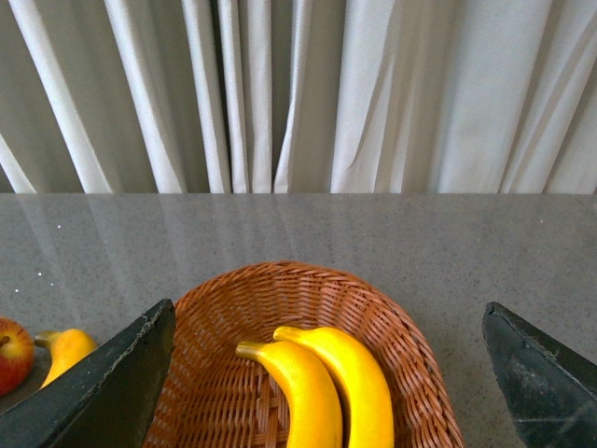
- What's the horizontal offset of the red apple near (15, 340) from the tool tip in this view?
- It's 27.2 cm to the left.
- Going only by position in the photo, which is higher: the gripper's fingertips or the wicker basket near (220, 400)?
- The gripper's fingertips are higher in the photo.
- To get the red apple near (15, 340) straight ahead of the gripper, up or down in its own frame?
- Shift down.
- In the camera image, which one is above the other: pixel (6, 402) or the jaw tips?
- The jaw tips appear above pixel (6, 402) in the camera image.
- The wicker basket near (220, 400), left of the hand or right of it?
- That's left.
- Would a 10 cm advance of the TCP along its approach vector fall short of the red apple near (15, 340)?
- yes
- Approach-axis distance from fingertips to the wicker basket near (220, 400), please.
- Roughly 12.4 cm.
